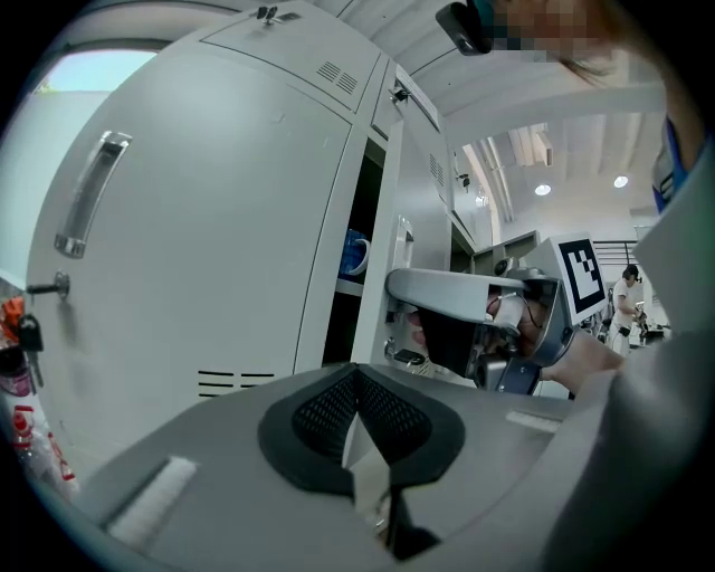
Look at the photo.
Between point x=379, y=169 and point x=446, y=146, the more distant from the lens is point x=446, y=146.
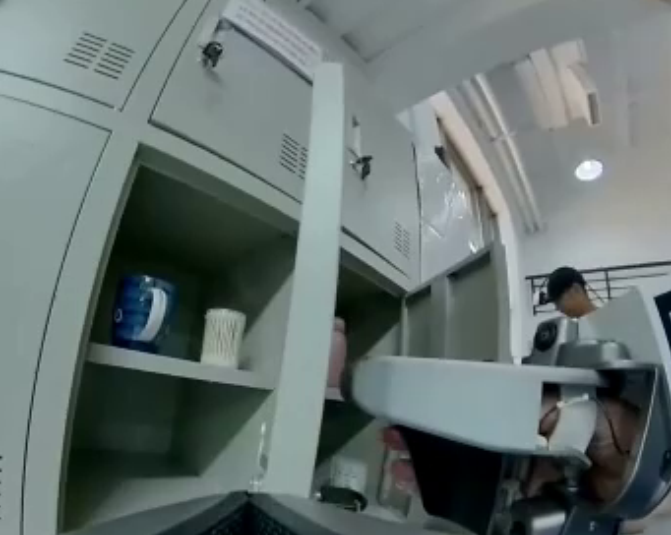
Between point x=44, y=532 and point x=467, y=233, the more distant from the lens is point x=467, y=233.
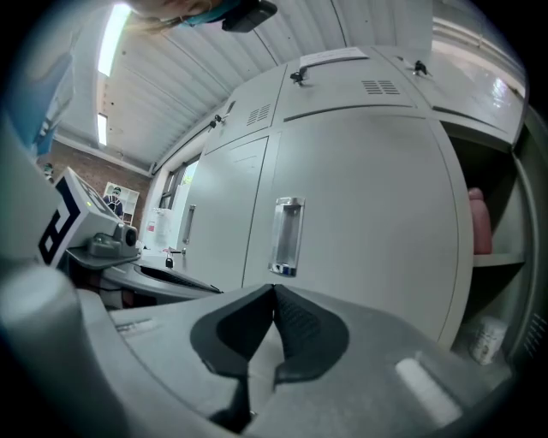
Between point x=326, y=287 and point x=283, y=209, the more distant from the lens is point x=283, y=209.
